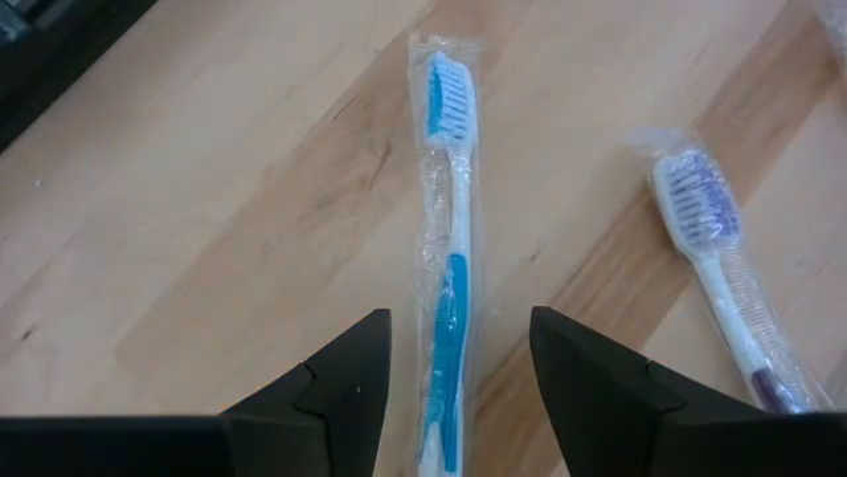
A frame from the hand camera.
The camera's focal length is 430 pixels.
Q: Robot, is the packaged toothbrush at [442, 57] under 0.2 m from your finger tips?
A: yes
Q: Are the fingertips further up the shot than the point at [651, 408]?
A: yes
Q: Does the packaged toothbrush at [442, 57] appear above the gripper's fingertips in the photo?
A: yes
